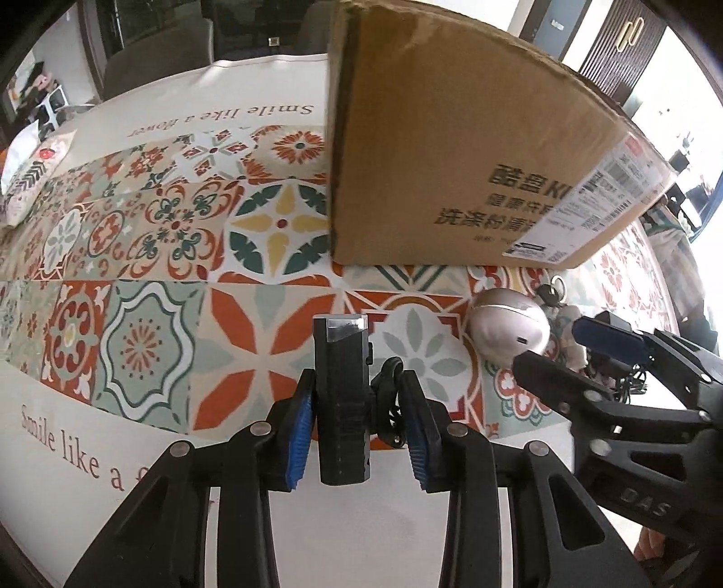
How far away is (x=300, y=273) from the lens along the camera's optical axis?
179mm

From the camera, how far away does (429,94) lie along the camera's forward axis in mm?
71

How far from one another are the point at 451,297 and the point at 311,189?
0.451 feet

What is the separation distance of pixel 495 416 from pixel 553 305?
0.108m

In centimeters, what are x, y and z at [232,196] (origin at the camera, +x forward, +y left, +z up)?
(19.9, 10.4, 9.2)

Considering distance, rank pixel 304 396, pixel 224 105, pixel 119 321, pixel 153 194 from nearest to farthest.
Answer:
pixel 304 396 < pixel 119 321 < pixel 153 194 < pixel 224 105

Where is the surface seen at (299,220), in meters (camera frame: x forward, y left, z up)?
(0.196, 0.043, 0.065)

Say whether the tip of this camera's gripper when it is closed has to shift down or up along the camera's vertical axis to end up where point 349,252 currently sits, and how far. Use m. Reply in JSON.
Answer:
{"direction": "up", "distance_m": 0.068}

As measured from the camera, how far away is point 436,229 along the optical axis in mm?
147

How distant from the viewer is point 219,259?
17.6 centimetres

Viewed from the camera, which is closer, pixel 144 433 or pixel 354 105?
pixel 354 105

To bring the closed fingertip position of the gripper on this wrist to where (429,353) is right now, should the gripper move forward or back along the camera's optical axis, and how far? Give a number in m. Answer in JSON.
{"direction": "forward", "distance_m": 0.038}

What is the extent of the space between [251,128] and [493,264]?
0.906 feet

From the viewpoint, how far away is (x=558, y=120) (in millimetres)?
72

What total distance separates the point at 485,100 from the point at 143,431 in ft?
0.806

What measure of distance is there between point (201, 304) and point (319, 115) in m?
0.242

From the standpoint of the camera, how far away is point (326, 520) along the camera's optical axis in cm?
12.4

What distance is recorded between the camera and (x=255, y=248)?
0.600 feet

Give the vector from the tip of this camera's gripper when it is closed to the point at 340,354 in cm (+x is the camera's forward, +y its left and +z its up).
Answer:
(-2.9, 0.7, 1.8)

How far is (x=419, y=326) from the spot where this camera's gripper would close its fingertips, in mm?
63

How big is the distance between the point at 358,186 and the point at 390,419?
0.101 meters

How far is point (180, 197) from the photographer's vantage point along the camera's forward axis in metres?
0.195

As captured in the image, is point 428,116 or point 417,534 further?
point 417,534

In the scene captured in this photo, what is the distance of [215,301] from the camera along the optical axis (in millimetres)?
165

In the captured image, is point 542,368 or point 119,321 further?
point 119,321

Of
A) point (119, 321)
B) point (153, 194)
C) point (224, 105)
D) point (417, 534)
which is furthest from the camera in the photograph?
point (224, 105)

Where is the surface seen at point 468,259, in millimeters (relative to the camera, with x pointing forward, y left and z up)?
(181, -76, 34)
